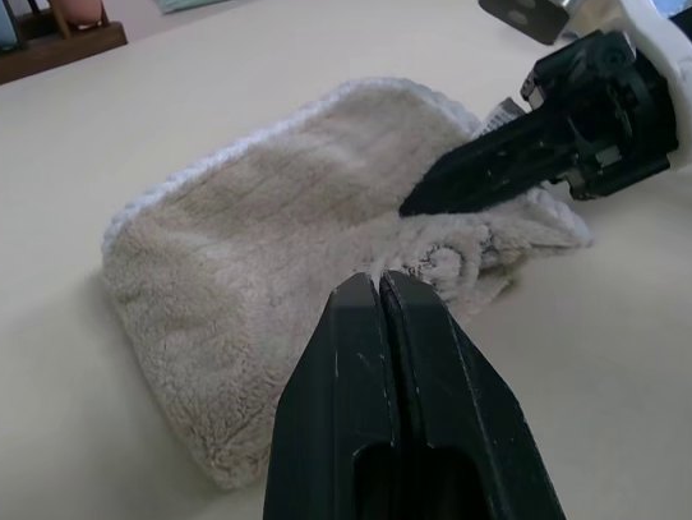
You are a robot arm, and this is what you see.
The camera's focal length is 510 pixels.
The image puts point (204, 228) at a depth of 0.192m.
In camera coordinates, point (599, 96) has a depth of 0.175m.
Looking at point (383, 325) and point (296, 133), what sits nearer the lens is point (383, 325).
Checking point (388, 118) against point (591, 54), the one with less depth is point (591, 54).
